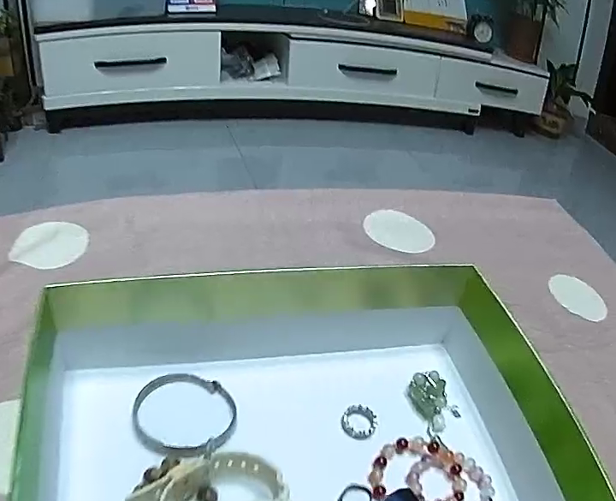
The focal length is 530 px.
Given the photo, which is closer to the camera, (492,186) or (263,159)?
(263,159)

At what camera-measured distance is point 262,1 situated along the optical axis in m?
1.927

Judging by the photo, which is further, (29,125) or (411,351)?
(29,125)

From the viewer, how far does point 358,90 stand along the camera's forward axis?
6.258 ft

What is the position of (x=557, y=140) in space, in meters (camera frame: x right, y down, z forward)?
(1.296, -0.590, 2.442)

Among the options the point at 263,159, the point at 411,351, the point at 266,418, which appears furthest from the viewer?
the point at 263,159

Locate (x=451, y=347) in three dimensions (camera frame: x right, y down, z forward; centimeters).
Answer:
(10.6, 6.5, 37.0)

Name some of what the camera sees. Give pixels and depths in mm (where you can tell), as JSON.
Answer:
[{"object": "green charm", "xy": [429, 392], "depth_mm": 332}, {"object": "silver bangle", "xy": [186, 411]}, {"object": "pink spotted cloth", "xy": [252, 229], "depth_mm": 471}, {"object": "green box", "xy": [543, 392], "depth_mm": 273}, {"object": "pink bead bracelet", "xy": [441, 478]}]

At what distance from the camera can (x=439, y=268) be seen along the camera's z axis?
0.338 metres

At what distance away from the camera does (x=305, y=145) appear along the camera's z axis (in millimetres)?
1773

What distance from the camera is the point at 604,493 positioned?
0.215m

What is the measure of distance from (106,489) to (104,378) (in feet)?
0.264

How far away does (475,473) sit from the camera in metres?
0.291

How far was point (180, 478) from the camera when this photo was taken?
0.232 metres

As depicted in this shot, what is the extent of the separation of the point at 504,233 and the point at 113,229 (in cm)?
40.2

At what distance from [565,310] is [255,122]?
61.40 inches

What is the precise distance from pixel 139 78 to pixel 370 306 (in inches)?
61.25

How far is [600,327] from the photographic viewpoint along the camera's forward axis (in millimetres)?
449
